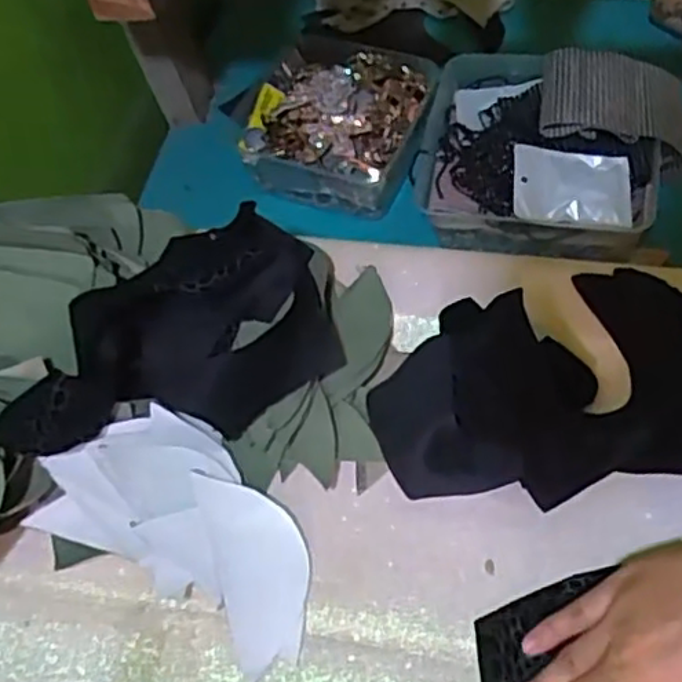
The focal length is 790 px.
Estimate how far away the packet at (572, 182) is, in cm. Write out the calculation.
Opposite edges: (513, 183), (632, 193)
True size ≈ 9.8 cm
Size in the image = √((632 − 513)² + (193 − 183)²) = 119 px
Depth = focal length × true size / size in the image = 790 × 9.8 / 119 = 65.1 cm
